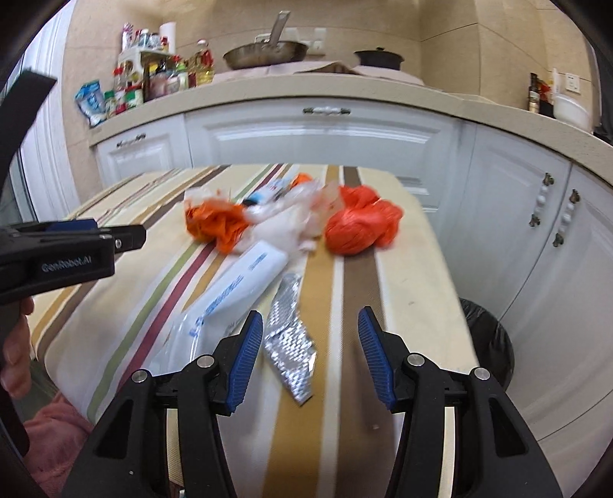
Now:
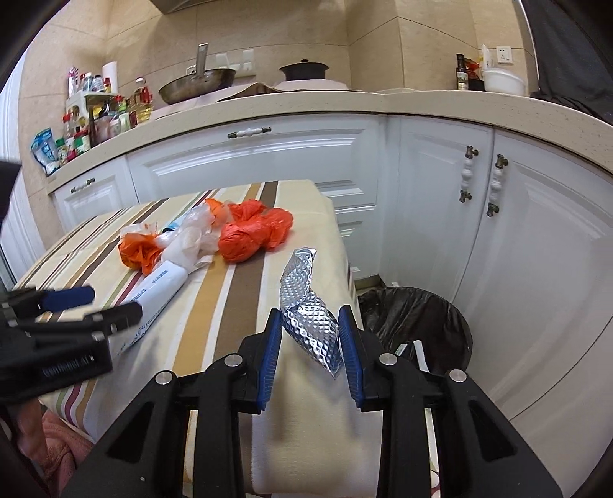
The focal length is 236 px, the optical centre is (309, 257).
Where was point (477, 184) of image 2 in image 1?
[548, 212]
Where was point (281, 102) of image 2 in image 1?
[362, 86]
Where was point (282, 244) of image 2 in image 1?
[392, 242]
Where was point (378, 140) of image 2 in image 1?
[451, 144]
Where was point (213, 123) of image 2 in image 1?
[288, 95]
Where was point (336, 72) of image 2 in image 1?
[407, 66]
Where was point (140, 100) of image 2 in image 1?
[201, 62]
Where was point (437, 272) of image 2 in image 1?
[490, 288]
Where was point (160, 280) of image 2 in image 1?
[260, 266]
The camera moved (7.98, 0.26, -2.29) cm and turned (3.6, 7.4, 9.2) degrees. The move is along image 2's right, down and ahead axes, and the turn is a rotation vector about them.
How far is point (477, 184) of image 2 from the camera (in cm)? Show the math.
In image 1: (548, 212)
Lens distortion: too large to triangulate
Depth ~ 36.1 cm
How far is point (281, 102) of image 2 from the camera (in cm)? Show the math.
In image 1: (362, 86)
Lens distortion: too large to triangulate
Depth ~ 52.0 cm
